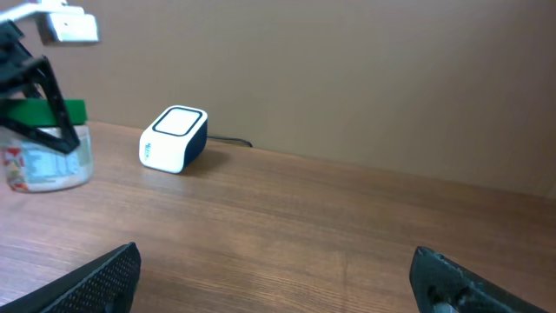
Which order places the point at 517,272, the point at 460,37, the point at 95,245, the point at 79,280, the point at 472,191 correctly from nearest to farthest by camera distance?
the point at 79,280 < the point at 95,245 < the point at 517,272 < the point at 460,37 < the point at 472,191

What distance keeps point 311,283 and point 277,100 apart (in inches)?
14.93

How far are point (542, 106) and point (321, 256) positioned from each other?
1.699 ft

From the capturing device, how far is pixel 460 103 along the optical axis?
54.0 centimetres

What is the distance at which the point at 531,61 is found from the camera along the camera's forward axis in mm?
494

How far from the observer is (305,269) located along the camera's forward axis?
1.100ft

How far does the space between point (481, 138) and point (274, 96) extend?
0.427 metres

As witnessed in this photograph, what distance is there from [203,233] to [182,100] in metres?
0.358

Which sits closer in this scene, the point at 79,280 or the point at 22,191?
the point at 79,280

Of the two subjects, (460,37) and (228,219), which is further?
(460,37)

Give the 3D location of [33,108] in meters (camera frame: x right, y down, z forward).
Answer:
(-0.197, -0.038, 0.227)

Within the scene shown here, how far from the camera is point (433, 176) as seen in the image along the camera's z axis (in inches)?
24.04

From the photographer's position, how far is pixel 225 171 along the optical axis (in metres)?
0.525

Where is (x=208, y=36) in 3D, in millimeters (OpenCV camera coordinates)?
(-135, -236, 561)

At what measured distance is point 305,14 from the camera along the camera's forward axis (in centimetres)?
51.8

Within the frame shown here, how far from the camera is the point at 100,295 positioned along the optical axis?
0.244 ft

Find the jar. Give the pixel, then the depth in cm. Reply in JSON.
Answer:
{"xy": [48, 161], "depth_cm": 24.1}

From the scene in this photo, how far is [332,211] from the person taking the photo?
45.0 centimetres
